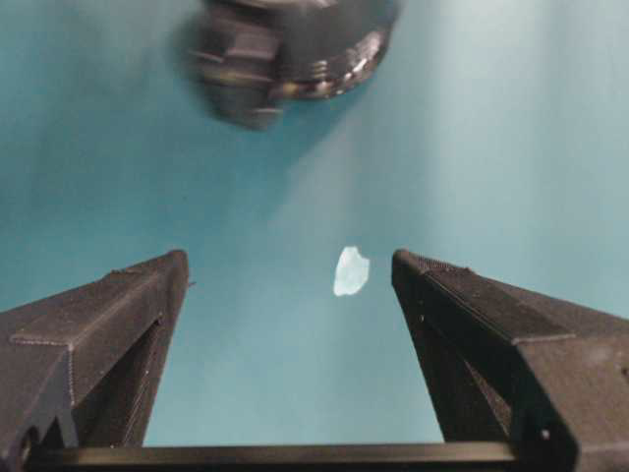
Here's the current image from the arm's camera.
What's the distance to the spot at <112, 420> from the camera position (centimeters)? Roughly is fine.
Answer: 12 cm
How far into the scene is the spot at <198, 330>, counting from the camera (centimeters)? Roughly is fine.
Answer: 22 cm
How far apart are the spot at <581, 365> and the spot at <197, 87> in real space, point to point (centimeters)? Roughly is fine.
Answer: 18 cm
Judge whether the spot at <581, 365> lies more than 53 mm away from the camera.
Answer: yes
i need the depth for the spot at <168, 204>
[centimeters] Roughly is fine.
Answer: 23 cm
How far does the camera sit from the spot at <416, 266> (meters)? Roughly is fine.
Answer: 0.15 m
